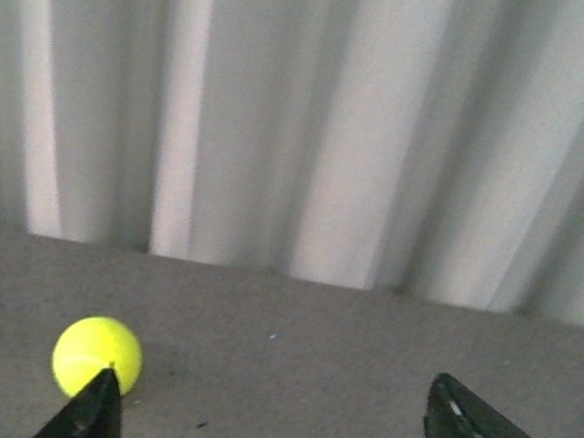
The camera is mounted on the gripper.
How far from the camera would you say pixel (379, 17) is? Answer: 21.2 inches.
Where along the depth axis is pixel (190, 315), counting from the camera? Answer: 22.7 inches.
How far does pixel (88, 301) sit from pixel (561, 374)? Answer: 18.4 inches.
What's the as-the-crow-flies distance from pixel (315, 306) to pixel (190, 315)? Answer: 5.3 inches.
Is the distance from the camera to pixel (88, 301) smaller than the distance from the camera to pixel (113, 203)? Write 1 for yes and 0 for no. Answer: 1
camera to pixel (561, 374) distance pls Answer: 24.3 inches.
